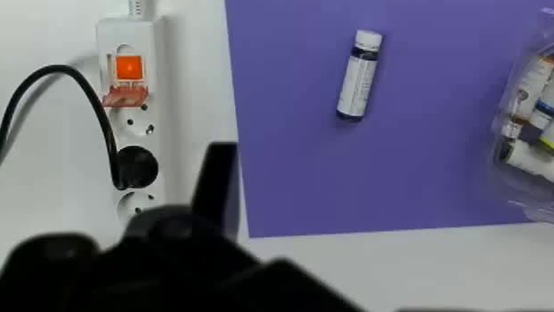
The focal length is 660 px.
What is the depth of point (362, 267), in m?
0.633
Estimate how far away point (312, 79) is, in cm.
58.6
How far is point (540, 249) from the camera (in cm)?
62.2
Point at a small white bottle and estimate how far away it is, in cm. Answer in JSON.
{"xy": [357, 76], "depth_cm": 56.2}
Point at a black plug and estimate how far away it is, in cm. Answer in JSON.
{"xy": [136, 167], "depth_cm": 56.4}
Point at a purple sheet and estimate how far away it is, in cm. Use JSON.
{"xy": [294, 39], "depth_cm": 57.7}
